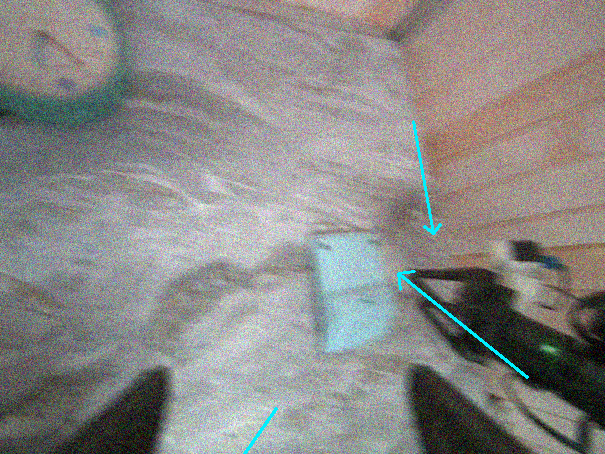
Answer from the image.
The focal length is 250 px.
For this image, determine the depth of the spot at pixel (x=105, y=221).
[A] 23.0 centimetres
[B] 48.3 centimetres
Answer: A
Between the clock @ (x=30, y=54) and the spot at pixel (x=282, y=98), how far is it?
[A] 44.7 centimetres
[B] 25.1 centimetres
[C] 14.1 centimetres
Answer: B
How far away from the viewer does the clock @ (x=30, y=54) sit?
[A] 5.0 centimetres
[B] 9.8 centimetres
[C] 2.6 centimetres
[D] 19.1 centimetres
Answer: D
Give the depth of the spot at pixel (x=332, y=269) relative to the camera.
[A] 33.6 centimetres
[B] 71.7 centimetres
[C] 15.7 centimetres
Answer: A
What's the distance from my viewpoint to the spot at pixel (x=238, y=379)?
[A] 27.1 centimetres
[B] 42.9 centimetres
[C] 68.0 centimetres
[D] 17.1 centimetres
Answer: A
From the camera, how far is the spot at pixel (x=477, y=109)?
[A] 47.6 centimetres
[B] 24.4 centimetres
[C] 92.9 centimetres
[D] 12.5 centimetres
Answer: A
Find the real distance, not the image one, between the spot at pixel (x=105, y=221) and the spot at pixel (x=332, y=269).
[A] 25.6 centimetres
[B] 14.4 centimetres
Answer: A
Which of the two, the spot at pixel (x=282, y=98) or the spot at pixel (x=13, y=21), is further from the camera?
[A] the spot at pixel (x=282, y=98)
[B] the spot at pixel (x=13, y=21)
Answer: A
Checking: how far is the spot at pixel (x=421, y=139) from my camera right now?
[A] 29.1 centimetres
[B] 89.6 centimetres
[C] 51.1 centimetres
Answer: C
